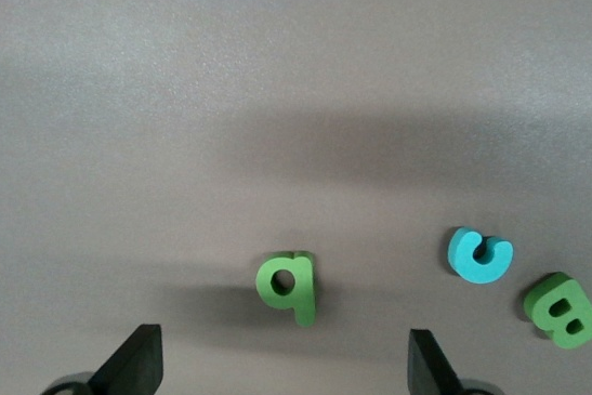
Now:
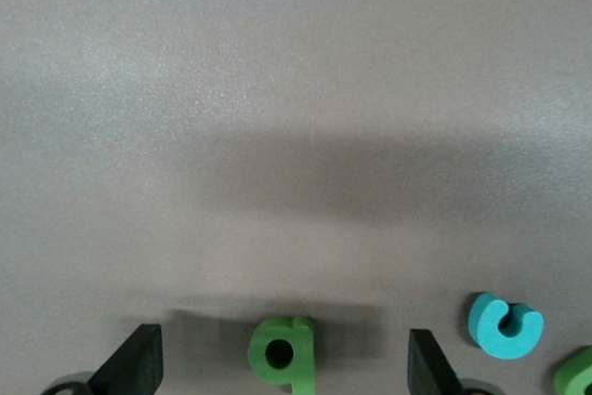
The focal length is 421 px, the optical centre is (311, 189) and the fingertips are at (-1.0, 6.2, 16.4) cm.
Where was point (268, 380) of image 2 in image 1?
[274, 304]
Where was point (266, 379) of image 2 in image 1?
[272, 303]
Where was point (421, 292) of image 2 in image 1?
[407, 229]
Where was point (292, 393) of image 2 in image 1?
[295, 316]
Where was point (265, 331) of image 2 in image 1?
[270, 263]
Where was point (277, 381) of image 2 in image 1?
[281, 305]
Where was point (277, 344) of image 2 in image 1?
[281, 273]
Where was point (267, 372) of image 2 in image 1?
[273, 298]
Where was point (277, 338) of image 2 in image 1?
[280, 268]
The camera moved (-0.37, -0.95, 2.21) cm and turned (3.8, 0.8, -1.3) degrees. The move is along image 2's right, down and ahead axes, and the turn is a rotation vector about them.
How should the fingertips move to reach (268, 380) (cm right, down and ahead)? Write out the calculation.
Match in image 1: (274, 304)
Lens distortion: small
Corrected for the turn = (274, 304) rotated by (-3.8, -0.8, 1.3) degrees = (264, 334)
Shift in y = 334 - 380 = -46 px
Pixels from centre = 334 - 189 = 145 px
Depth = (focal length × move down - pixels from centre × move ahead) / shift = (421 × (-0.95) - 145 × 2.21) / (-46) = (-399.95 - 320.45) / (-46) = -720.4 / (-46) = 15.7 cm
Right of the camera = (x - centre x) × depth / focal length = (268 - 311) × 15.7 / 421 = -1.6 cm
Down from the camera = (y - centre y) × depth / focal length = (380 - 189) × 15.7 / 421 = 7.1 cm
From the fingertips = (right, down, depth) - fingertips = (-1.6, 7.1, 15.7) - (-1.0, 6.2, 16.4) = (-0.6, 0.9, -0.7) cm
Between the fingers? yes
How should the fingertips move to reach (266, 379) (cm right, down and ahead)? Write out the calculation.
Match in image 1: (272, 303)
Lens distortion: small
Corrected for the turn = (272, 303) rotated by (-3.8, -0.8, 1.3) degrees = (262, 333)
Shift in y = 333 - 379 = -46 px
Pixels from centre = 333 - 189 = 144 px
Depth = (focal length × move down - pixels from centre × move ahead) / shift = (421 × (-0.95) - 144 × 2.21) / (-46) = (-399.95 - 318.24) / (-46) = -718.19 / (-46) = 15.6 cm
Right of the camera = (x - centre x) × depth / focal length = (266 - 311) × 15.6 / 421 = -1.7 cm
Down from the camera = (y - centre y) × depth / focal length = (379 - 189) × 15.6 / 421 = 7.0 cm
From the fingertips = (right, down, depth) - fingertips = (-1.7, 7.0, 15.6) - (-1.0, 6.2, 16.4) = (-0.7, 0.8, -0.8) cm
Between the fingers? yes
